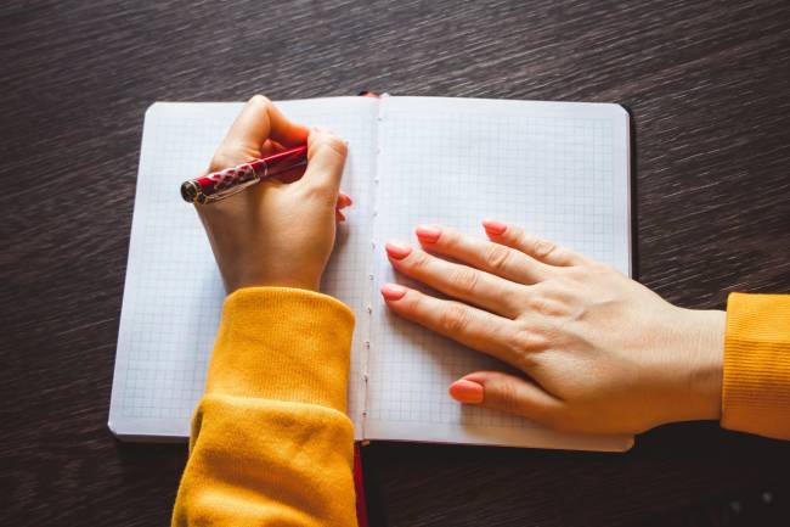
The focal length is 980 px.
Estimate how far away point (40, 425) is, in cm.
54.8
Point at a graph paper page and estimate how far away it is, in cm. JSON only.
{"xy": [467, 190], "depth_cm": 56.5}
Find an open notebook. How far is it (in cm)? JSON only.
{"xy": [390, 202], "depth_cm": 56.3}
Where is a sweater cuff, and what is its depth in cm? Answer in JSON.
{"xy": [282, 347], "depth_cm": 50.7}
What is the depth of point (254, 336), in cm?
50.9
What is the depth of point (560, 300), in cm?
53.6
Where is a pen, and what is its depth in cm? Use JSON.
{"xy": [242, 175], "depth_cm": 52.2}
